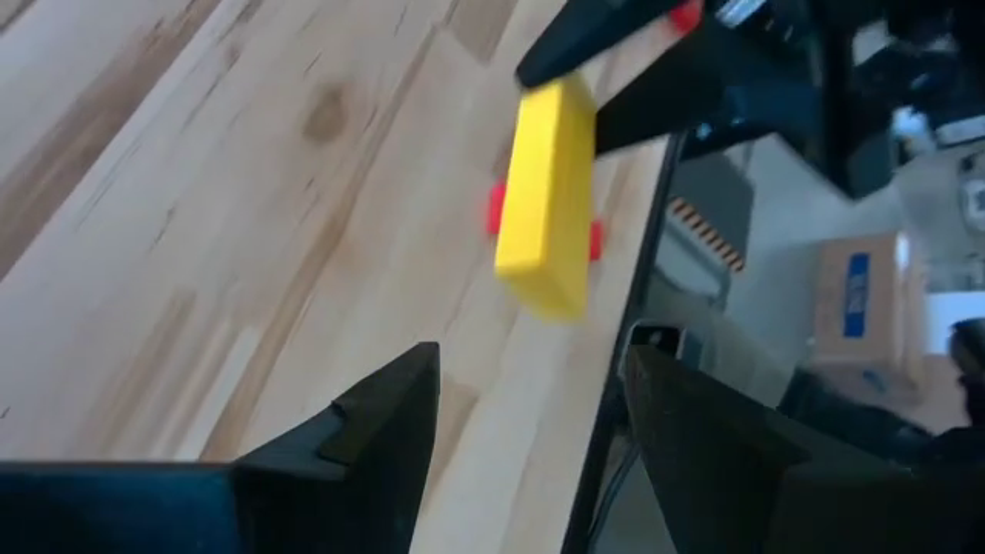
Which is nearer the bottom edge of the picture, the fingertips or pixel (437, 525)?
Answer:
pixel (437, 525)
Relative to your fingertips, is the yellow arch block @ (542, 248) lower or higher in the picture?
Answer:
higher
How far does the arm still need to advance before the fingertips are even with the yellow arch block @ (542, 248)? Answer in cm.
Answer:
approx. 2.4 cm
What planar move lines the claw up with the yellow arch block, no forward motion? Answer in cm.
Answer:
right: 0.1 cm, up: 2.0 cm
